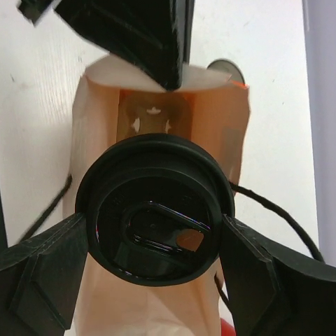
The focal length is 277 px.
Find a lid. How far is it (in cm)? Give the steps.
Pixel: (155, 218)
Edges: (125, 280), (181, 139)
Size in pixels = sqrt((181 - 125)^2 + (280 - 139)^2) = 152 px
True size ≈ 8.3 cm
Depth = focal length * true size / size in pixels = 277 * 8.3 / 152 = 15.1 cm
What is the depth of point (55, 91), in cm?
42.5
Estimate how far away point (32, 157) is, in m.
0.412
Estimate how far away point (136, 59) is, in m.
0.169
